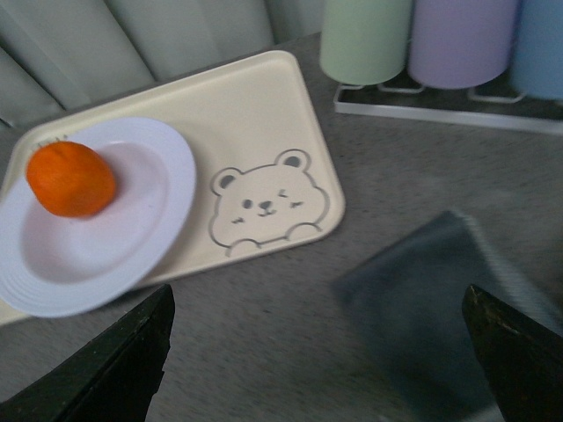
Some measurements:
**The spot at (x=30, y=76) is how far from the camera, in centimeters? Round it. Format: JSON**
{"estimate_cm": 45}

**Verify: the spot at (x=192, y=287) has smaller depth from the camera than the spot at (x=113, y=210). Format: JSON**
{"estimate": true}

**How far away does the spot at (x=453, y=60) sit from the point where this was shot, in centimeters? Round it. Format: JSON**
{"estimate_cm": 27}

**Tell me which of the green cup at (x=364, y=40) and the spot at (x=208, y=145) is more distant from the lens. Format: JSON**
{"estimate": "spot at (x=208, y=145)"}

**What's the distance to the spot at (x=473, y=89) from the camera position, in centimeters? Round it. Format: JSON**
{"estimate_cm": 34}

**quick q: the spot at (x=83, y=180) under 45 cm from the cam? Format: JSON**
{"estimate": true}

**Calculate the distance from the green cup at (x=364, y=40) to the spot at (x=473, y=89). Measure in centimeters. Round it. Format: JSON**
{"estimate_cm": 13}

